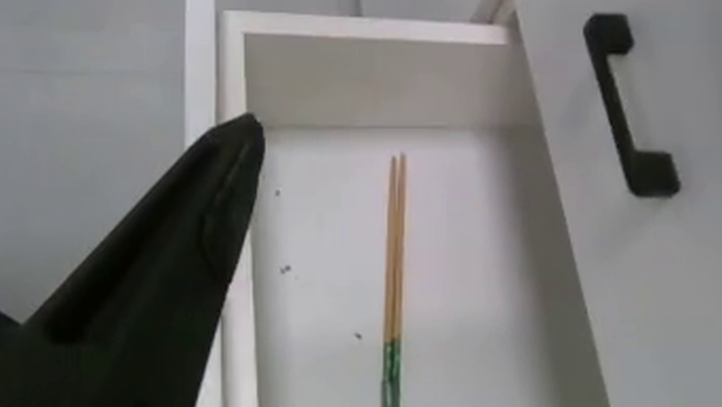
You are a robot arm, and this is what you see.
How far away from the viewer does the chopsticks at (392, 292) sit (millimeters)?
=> 569 mm.
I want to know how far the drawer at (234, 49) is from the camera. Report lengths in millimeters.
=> 480 mm.
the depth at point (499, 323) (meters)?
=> 0.572 m.
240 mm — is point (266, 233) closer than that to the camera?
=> Nope.
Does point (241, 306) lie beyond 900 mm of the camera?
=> Nope.
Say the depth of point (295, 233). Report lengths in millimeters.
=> 576 mm.
